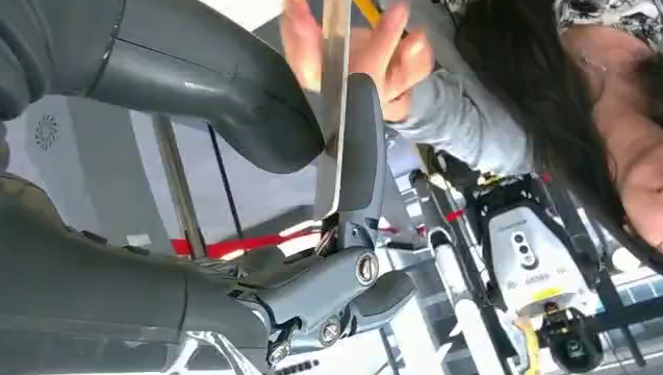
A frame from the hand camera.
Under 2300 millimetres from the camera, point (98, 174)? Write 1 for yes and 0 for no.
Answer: 1
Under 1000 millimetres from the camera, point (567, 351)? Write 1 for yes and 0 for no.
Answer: 0
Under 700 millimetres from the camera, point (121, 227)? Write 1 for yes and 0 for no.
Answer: 0
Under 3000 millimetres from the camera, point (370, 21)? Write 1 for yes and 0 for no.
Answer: 1
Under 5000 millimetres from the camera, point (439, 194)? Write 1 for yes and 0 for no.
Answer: 1
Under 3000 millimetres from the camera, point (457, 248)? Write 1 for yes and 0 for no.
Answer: 1
